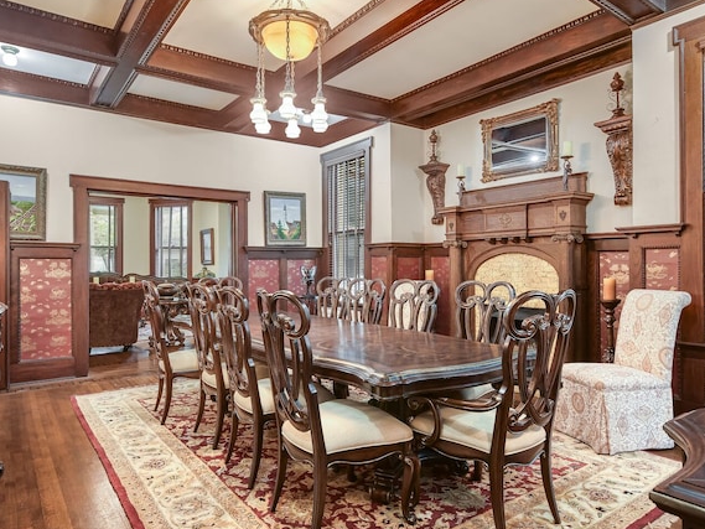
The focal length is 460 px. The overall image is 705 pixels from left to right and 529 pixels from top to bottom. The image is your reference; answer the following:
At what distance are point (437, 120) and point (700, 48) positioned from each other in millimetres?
2755

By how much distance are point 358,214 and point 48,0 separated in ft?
12.7

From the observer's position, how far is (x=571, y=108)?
428cm

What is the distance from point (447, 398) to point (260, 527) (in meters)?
0.99

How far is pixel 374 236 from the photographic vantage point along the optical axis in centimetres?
576

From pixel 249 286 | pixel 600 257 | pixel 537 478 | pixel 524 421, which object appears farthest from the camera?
pixel 249 286

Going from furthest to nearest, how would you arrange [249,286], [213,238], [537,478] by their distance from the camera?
1. [213,238]
2. [249,286]
3. [537,478]

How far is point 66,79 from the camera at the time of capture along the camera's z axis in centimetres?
462

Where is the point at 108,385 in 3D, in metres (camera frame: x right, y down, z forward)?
(-2.42, 1.20, 4.50)

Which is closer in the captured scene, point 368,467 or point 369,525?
point 369,525

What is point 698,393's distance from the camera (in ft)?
10.4

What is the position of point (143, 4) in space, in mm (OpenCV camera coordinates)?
(-1394, -1730, 3004)

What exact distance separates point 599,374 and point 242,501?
2246 mm

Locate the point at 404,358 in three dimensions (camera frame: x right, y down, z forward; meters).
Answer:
(0.24, 0.43, 2.13)

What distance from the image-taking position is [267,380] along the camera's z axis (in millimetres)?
2754

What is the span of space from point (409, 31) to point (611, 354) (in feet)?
9.61

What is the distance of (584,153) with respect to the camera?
4185 mm

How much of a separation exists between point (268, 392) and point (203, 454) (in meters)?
0.68

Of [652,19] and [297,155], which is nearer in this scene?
[652,19]

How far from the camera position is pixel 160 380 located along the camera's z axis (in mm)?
3510

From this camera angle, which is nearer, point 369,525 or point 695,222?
point 369,525

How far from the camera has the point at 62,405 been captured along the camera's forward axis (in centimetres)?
382

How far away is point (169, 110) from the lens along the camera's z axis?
17.6 feet
